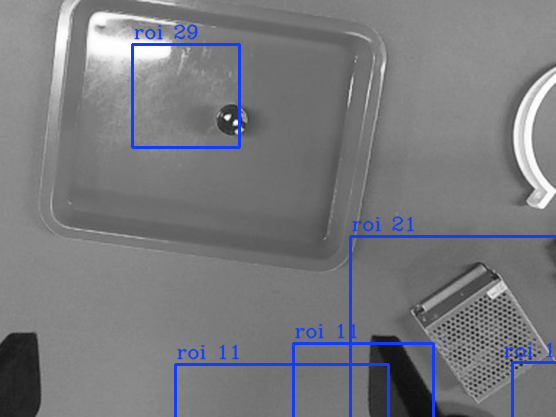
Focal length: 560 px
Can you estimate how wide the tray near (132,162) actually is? 33.2 cm
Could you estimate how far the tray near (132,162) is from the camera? 60.4 cm
